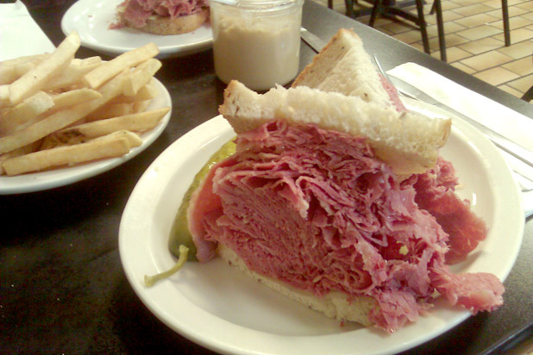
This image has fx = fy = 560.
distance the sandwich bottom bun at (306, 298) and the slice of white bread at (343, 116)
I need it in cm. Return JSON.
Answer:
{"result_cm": 9.8}
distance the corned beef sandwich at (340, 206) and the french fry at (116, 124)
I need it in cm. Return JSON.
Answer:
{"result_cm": 18.9}
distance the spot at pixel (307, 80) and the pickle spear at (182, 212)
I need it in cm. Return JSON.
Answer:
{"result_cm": 11.5}
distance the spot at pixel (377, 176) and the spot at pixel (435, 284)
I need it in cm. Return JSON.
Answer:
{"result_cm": 5.8}
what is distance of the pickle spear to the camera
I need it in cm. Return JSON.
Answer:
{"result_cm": 31.5}
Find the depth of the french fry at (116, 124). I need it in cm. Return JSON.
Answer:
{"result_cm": 38.1}
